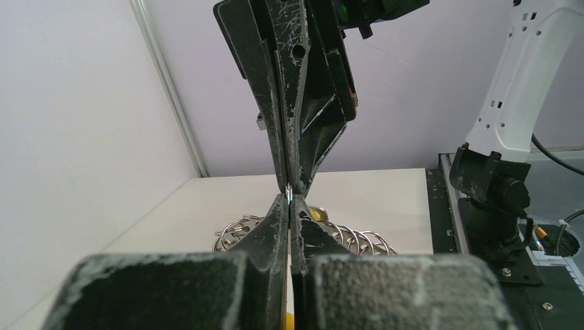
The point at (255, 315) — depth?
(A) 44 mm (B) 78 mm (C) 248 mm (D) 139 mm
A

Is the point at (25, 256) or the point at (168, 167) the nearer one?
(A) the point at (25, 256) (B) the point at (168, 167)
A

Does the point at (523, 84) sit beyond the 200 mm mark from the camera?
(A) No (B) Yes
B

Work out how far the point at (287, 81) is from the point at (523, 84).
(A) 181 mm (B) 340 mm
B

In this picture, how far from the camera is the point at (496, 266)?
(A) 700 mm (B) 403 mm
B

